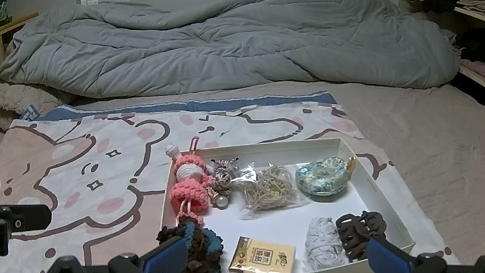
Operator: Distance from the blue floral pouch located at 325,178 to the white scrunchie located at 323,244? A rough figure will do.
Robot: ~14 cm.
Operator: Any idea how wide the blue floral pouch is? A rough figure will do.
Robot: ~9 cm.
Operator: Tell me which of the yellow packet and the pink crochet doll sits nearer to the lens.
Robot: The yellow packet.
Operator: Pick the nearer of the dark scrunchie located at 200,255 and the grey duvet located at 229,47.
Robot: The dark scrunchie.
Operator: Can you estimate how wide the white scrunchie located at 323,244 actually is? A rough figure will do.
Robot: ~4 cm.
